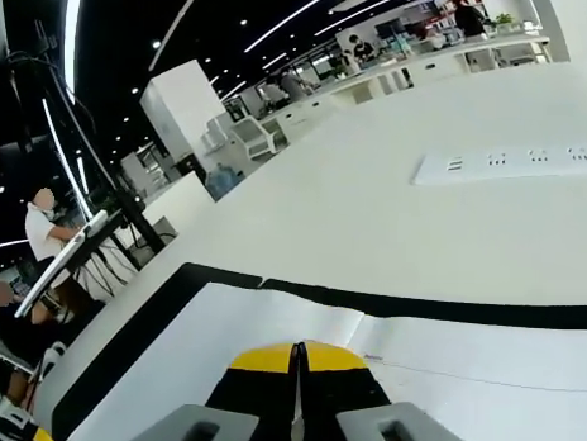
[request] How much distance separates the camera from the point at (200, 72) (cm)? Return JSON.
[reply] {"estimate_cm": 402.8}
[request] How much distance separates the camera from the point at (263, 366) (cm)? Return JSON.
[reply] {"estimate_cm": 8.3}
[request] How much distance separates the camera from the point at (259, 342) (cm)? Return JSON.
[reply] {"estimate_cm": 14.7}
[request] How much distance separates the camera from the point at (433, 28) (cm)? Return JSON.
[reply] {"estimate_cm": 306.4}
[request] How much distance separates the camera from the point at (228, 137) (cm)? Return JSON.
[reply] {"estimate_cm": 344.7}
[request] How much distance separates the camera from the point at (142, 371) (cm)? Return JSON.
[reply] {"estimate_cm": 17.7}
